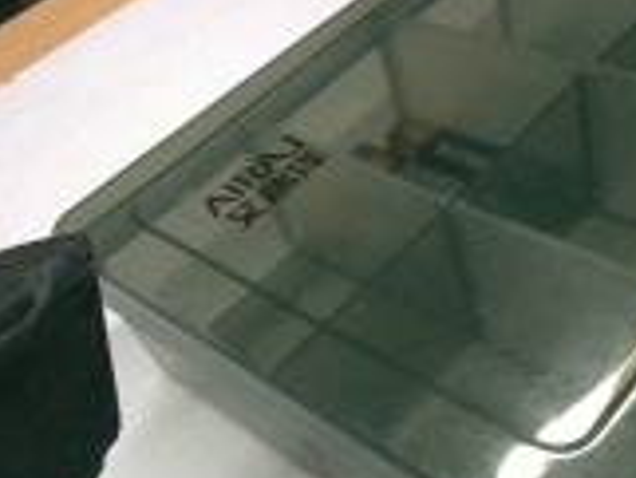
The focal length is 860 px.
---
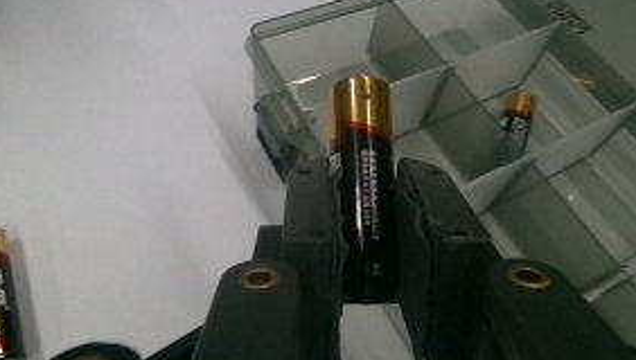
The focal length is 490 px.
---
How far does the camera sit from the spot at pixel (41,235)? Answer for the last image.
roughly 0.19 meters
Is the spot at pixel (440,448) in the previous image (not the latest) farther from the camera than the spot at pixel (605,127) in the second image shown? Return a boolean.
false
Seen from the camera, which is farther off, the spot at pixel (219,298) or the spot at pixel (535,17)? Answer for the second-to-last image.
the spot at pixel (535,17)
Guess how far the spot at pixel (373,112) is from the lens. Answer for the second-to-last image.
roughly 0.23 meters
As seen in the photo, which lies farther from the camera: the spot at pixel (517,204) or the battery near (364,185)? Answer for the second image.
the spot at pixel (517,204)
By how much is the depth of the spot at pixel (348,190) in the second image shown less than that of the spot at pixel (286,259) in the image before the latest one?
0.07 meters
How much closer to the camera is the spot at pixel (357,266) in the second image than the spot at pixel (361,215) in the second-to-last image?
0.08 meters
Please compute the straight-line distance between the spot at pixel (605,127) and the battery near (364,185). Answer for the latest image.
roughly 0.15 meters
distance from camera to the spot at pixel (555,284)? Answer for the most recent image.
roughly 0.06 meters
